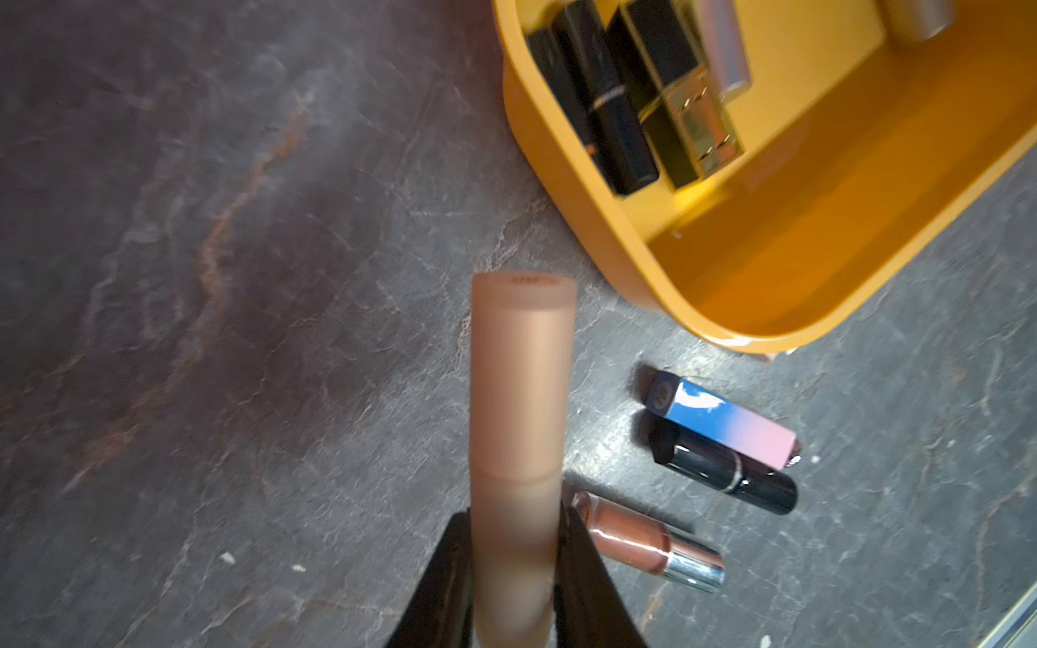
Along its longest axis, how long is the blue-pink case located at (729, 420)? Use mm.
Around 75 millimetres
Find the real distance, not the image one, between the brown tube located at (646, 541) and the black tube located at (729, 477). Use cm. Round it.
Around 5 centimetres
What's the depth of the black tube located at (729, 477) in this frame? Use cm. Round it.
Around 17 centimetres
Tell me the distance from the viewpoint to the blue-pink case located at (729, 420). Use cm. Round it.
Around 17 centimetres
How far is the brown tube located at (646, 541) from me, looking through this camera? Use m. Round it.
Around 0.17 metres
